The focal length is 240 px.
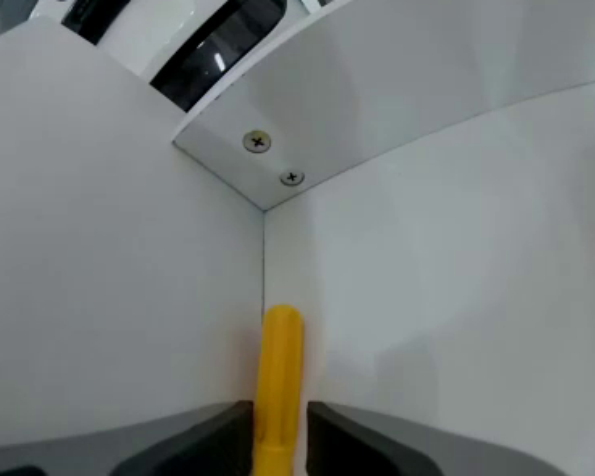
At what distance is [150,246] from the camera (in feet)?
0.331

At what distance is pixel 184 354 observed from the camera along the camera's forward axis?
0.094 metres

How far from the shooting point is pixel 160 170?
12.1 cm

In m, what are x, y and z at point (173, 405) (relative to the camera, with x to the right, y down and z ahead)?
(-0.059, 0.078, 0.089)

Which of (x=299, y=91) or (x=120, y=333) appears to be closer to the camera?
(x=120, y=333)

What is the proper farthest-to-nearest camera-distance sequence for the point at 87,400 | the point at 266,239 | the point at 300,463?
the point at 266,239 → the point at 300,463 → the point at 87,400

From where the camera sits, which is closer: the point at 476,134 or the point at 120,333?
the point at 120,333

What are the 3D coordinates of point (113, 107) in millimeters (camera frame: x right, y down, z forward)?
(-96, -75, 106)

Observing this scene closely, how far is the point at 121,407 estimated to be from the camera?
0.067 m

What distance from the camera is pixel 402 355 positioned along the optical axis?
0.093 metres

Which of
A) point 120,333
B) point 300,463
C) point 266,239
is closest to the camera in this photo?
point 120,333

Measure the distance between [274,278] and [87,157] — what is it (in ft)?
0.396

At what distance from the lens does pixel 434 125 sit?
12.4 cm

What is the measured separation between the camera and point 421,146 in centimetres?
12.9

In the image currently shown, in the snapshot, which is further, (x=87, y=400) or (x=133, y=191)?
(x=133, y=191)

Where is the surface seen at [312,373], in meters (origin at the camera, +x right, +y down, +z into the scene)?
(0.008, 0.069, 0.112)

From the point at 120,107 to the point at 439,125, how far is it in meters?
0.173

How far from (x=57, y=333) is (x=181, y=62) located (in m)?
0.525

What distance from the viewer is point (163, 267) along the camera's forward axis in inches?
4.05

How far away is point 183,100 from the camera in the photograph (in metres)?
0.451

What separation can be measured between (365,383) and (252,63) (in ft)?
0.515

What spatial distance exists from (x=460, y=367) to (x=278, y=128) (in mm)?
142
